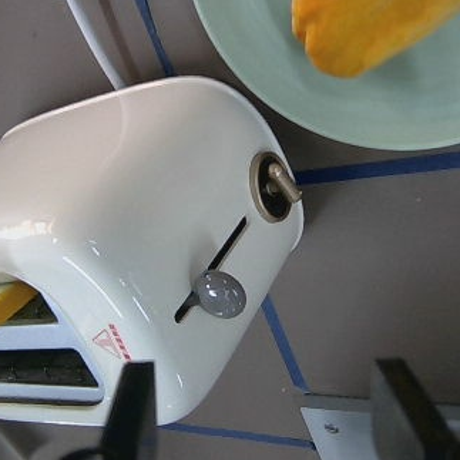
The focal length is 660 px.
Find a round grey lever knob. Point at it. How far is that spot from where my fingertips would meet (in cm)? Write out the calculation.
Where the fingertips would meet: at (263, 399), depth ≈ 16.0 cm
Round grey lever knob: at (218, 291), depth ≈ 28.6 cm
Forward = object depth − fingertip depth = 28.6 − 16.0 = 12.6 cm
Right of the fingertips ≈ -1.1 cm
Down from the fingertips ≈ 0.0 cm
Total distance = √(forward² + right² + down²) = √(12.6² + (-1.1)² + 0.0²) = 12.6 cm
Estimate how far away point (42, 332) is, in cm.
32.0
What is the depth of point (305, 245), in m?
0.430
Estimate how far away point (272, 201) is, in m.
0.359
